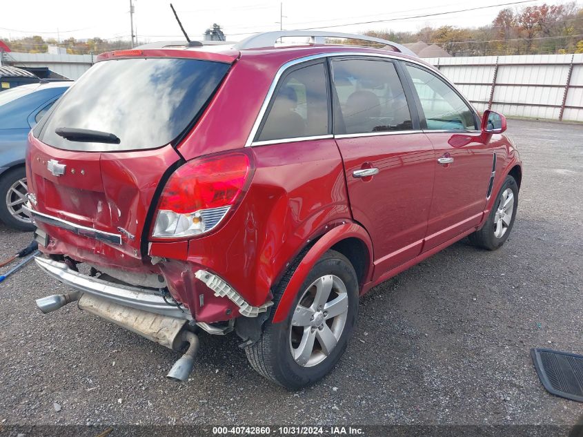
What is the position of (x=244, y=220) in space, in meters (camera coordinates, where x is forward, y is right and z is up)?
(2.08, -0.22, -0.01)

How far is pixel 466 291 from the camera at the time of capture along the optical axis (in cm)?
383

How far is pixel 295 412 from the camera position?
2.44 m

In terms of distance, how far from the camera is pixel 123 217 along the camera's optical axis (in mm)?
2164

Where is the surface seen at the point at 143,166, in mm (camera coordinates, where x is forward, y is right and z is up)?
(2080, -690, 244)

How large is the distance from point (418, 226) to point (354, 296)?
2.91ft

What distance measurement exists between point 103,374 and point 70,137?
55.5 inches

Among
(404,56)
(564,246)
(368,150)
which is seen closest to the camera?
(368,150)

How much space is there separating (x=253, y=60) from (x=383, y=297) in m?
2.22

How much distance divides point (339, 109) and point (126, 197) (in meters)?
1.33

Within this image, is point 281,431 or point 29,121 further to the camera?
point 29,121

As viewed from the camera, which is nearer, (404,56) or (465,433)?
(465,433)

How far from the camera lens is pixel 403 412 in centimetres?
245

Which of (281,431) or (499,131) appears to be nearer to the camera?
(281,431)

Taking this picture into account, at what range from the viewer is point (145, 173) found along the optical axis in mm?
2066

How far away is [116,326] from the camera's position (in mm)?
3219

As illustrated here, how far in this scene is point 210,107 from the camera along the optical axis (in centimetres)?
216

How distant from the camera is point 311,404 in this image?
98.4 inches

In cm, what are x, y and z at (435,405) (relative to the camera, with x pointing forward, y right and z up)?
(250, 80, -105)

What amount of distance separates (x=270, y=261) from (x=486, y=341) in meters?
1.83

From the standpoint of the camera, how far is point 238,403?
2494 millimetres

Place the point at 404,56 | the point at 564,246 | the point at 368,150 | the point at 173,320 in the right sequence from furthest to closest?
the point at 564,246 → the point at 404,56 → the point at 368,150 → the point at 173,320

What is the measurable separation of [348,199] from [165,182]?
1.06 meters
